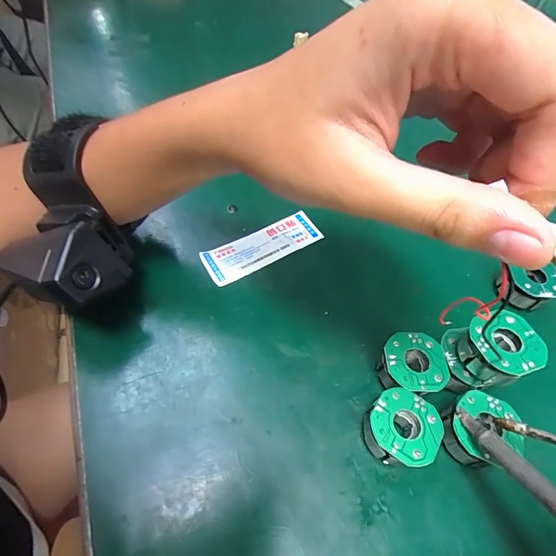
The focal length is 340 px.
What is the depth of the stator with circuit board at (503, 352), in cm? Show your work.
Endpoints: (458, 349), (548, 349)
Physical size ≈ 4.3 cm
Size in the image = 548 - 458 = 90 px
Depth = focal length · physical size / size in the image = 340 · 4.3 / 90 = 16.2 cm
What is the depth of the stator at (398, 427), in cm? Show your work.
Endpoints: (362, 429), (444, 429)
Physical size ≈ 3.8 cm
Size in the image = 444 - 362 = 82 px
Depth = focal length · physical size / size in the image = 340 · 3.8 / 82 = 15.8 cm
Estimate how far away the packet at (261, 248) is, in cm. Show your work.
Endpoints: (206, 271), (315, 226)
Physical size ≈ 7.8 cm
Size in the image = √((315 - 206)² + (271 - 226)²) = 118 px
Depth = focal length · physical size / size in the image = 340 · 7.8 / 118 = 22.5 cm
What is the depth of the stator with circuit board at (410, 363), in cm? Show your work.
Endpoints: (378, 367), (449, 368)
Physical size ≈ 3.6 cm
Size in the image = √((449 - 378)² + (368 - 367)²) = 71 px
Depth = focal length · physical size / size in the image = 340 · 3.6 / 71 = 17.2 cm
